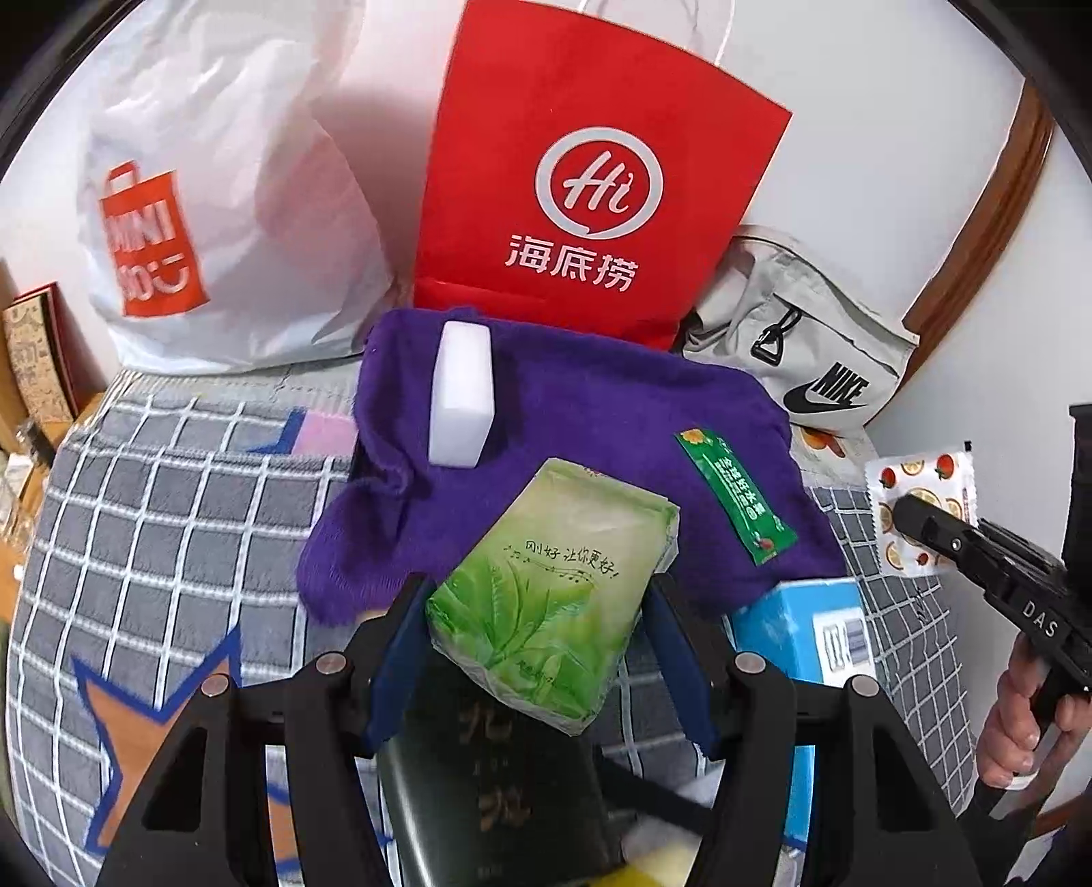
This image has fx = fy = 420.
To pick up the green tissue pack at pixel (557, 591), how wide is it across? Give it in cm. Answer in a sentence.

To fit around the green tissue pack at pixel (557, 591), the fingers should spread 5.0 cm.

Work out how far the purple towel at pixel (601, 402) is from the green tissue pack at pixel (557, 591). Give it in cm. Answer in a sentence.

The distance of the purple towel at pixel (601, 402) from the green tissue pack at pixel (557, 591) is about 24.3 cm.

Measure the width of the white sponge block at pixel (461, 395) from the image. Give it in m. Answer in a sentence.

The white sponge block at pixel (461, 395) is approximately 0.034 m in width.

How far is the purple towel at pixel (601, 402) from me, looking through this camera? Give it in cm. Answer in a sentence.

Seen from the camera, the purple towel at pixel (601, 402) lies at a depth of 32.9 cm.

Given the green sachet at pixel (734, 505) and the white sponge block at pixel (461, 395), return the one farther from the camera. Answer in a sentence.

As for the green sachet at pixel (734, 505) and the white sponge block at pixel (461, 395), the farther away is the green sachet.

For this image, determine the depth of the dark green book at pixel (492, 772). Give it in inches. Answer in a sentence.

The depth of the dark green book at pixel (492, 772) is 4.7 in.

